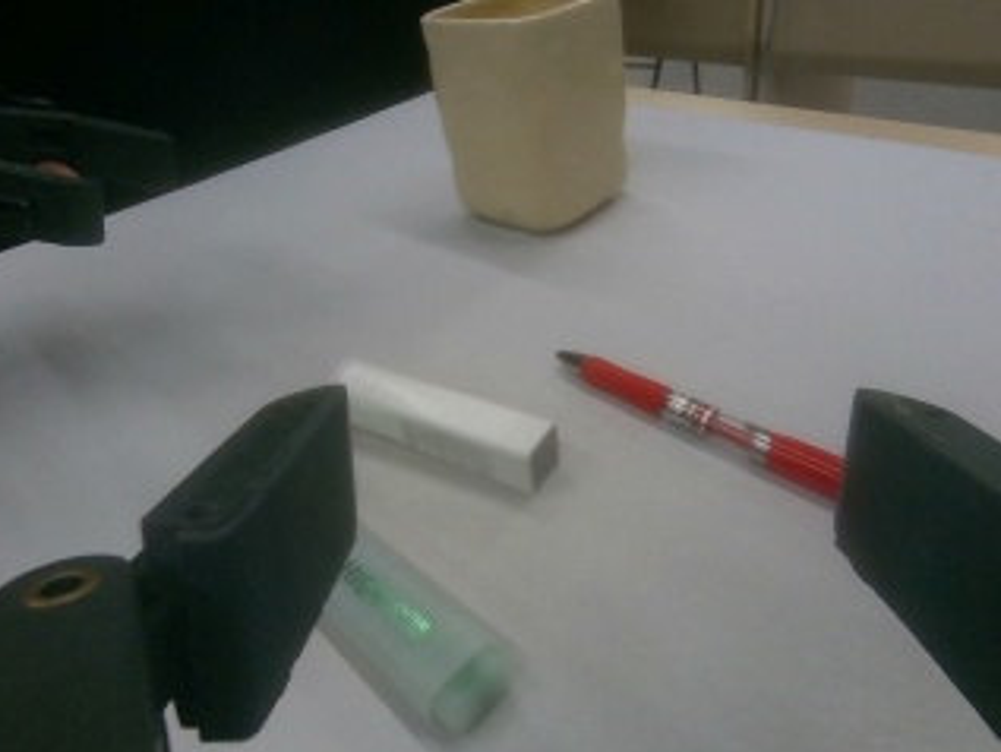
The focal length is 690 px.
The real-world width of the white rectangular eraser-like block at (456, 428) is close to 2.5cm.
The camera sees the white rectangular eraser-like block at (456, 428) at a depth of 23.7cm.
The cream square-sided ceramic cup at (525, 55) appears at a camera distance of 32.3cm.
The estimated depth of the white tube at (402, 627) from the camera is 18.0cm.
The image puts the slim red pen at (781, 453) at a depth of 22.1cm.
